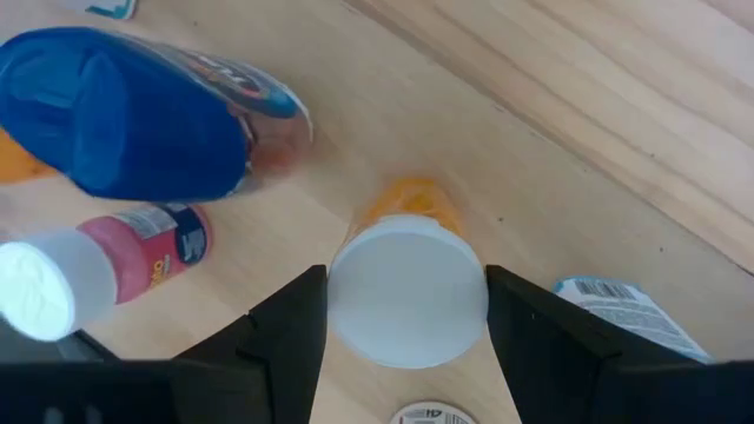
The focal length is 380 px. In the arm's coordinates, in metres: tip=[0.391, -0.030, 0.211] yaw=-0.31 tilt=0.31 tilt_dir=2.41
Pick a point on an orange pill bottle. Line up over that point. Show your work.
Orange pill bottle: pixel (408, 286)
Going straight down, the gripper lands at: (409, 279)
Offset right in the image ≈ 0.000 m
Offset up in the image ≈ -0.001 m
Image right, in the arm's axes = (cos(yaw), sin(yaw)) = (cos(-0.31), sin(-0.31)) = (0.952, -0.305)
Image up, in the arm's axes = (-sin(yaw), cos(yaw)) = (0.305, 0.952)
Move = offset right × image right + offset up × image up = 0.000 × (0.952, -0.305) + (-0.001) × (0.305, 0.952) = (0.000, -0.001) m
New position = tip + move = (0.391, -0.030) + (0.000, -0.001) = (0.391, -0.031) m
Length of the move = √(0.000² + (-0.001)²) = 0.001 m
Lined up before the move (within 0.02 m)? 0.001 < 0.02, so yes
